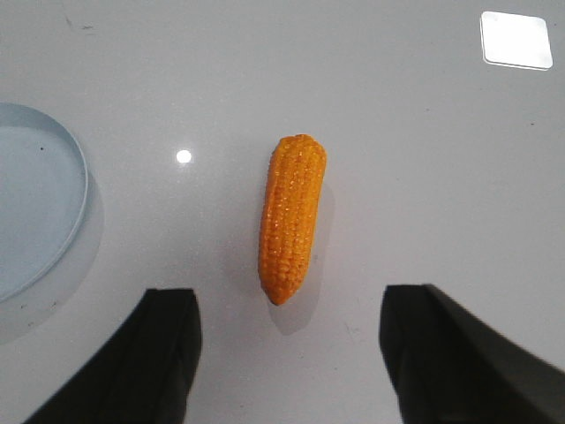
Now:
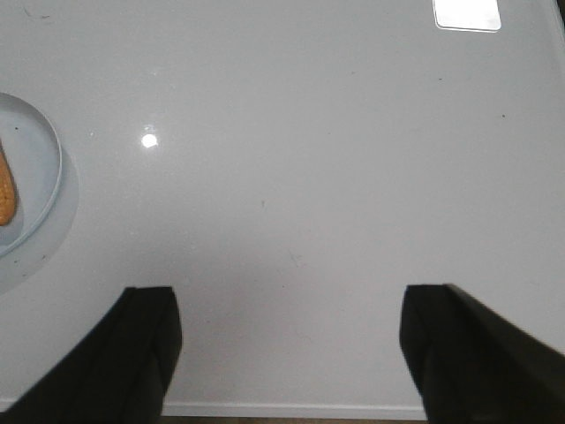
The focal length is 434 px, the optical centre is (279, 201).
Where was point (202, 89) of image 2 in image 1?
[252, 117]
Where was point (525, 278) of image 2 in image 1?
out of view
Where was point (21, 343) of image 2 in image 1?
[16, 409]
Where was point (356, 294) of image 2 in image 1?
hidden
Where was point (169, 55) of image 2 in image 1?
[218, 76]
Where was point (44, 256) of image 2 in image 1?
[54, 302]
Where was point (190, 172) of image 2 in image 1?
[231, 213]
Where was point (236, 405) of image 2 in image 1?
out of view
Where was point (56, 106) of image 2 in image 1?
[89, 126]
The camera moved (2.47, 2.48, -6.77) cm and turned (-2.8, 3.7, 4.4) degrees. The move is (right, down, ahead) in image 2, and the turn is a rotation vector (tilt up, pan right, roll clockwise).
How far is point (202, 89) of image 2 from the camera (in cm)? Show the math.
In image 1: (252, 117)
Lens distortion: small
With the camera's turn undone = (252, 117) rotated by (2.8, -3.7, -4.4) degrees = (216, 98)
Shift in x = 216 - 202 = 14 px
Pixels from centre = 216 - 279 = -63 px
Depth = (focal length · move right - pixels from centre · move ahead) / shift = (434 · 2.47 - (-63) · (-6.77)) / 14 = (1071.98 - 426.51) / 14 = 645.47 / 14 = 46.1 cm
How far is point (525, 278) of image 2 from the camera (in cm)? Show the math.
In image 1: out of view, so can't triangulate
Depth ≈ 40.6 cm
